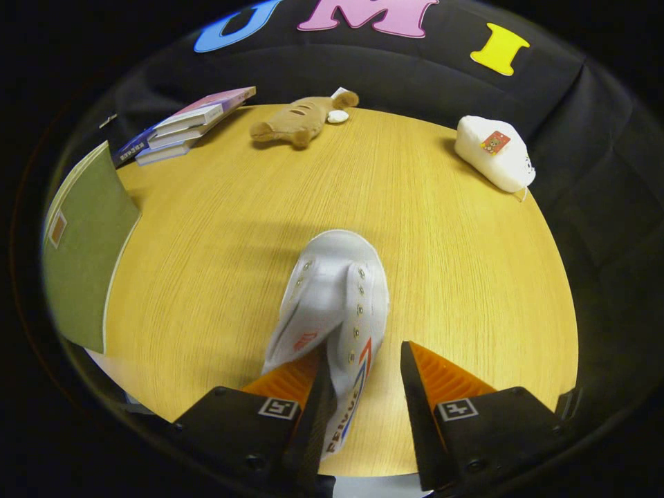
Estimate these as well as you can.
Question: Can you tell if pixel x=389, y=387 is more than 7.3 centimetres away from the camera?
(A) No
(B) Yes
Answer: B

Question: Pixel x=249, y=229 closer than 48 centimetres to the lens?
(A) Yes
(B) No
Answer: A

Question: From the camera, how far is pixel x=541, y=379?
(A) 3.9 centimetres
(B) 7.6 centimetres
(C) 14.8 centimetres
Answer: C

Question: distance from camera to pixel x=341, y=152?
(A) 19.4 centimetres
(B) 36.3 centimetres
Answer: B

